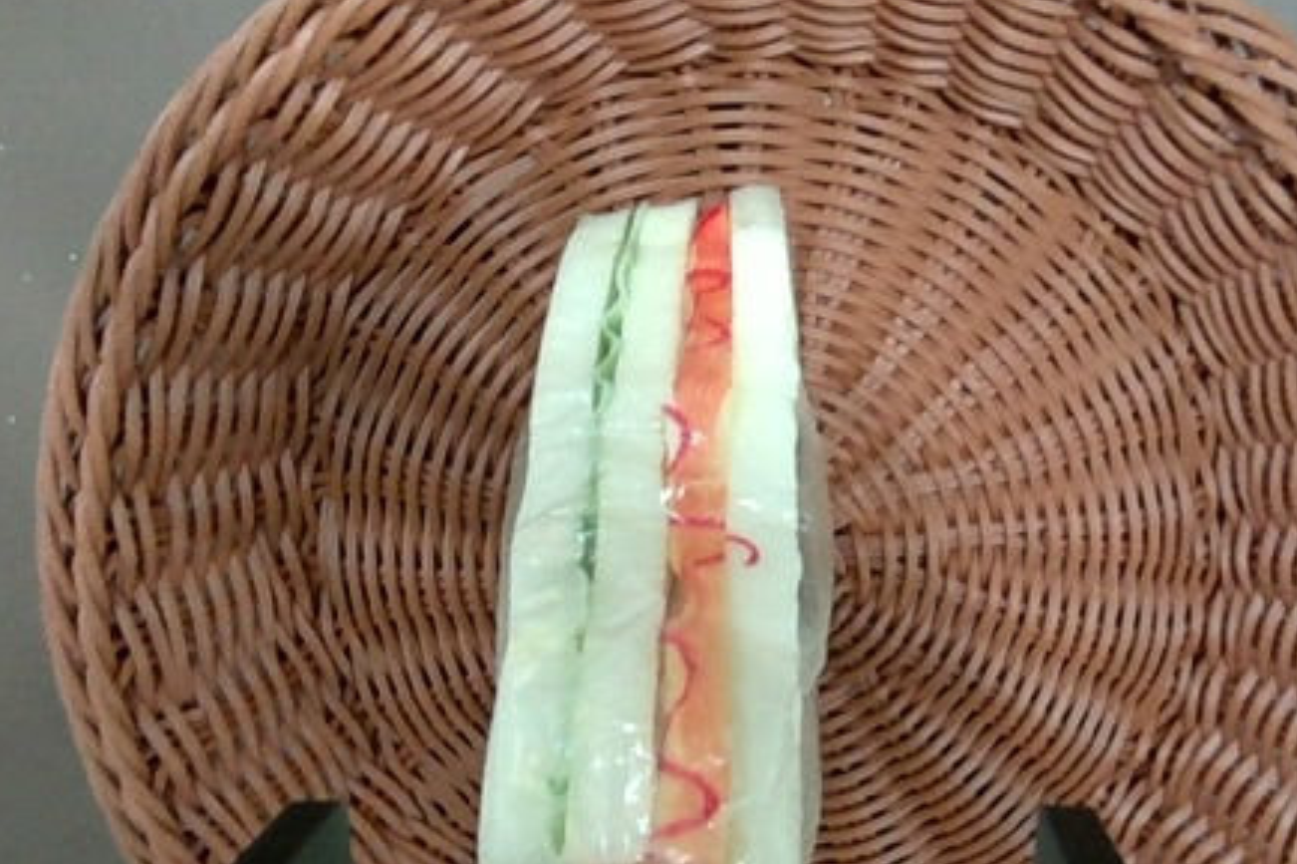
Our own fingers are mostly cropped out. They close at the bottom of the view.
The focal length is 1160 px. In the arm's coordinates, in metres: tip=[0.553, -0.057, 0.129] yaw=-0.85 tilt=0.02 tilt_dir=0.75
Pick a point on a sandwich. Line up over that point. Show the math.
Sandwich: at (652, 617)
Spot straight below the gripper: (706, 796)
Error right in the image ≈ -0.009 m
Error up in the image ≈ 0.022 m
Image right, in the arm's axes = (cos(yaw), sin(yaw)) = (cos(-0.85), sin(-0.85)) = (0.660, -0.751)
Image up, in the arm's axes = (-sin(yaw), cos(yaw)) = (0.751, 0.660)
Move = error right × image right + error up × image up = -0.009 × (0.660, -0.751) + 0.022 × (0.751, 0.660) = (0.011, 0.021) m
Goal = tip + move = (0.553, -0.057) + (0.011, 0.021) = (0.564, -0.036) m
Distance to move = √(0.011² + 0.021²) = 0.024 m
Lined up before moving (within 0.02 m)? 0.024 ≥ 0.02, so no
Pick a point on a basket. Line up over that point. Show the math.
Basket: at (1169, 470)
Spot straight below the gripper: (706, 796)
Error right in the image ≈ 0.103 m
Error up in the image ≈ 0.031 m
Image right, in the arm's axes = (cos(yaw), sin(yaw)) = (cos(-0.85), sin(-0.85)) = (0.660, -0.751)
Image up, in the arm's axes = (-sin(yaw), cos(yaw)) = (0.751, 0.660)
Move = error right × image right + error up × image up = 0.103 × (0.660, -0.751) + 0.031 × (0.751, 0.660) = (0.091, -0.057) m
Goal = tip + move = (0.553, -0.057) + (0.091, -0.057) = (0.644, -0.114) m
Distance to move = √(0.091² + (-0.057)²) = 0.107 m
Lined up before moving (within 0.02 m)? 0.107 ≥ 0.02, so no
